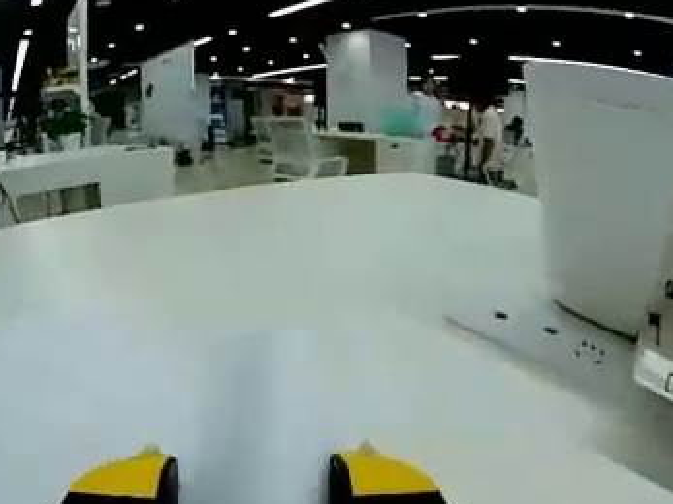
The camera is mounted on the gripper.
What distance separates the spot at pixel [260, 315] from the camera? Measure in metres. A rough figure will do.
0.22
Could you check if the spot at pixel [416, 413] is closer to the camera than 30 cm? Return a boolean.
true
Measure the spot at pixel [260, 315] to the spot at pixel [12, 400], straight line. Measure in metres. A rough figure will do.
0.14
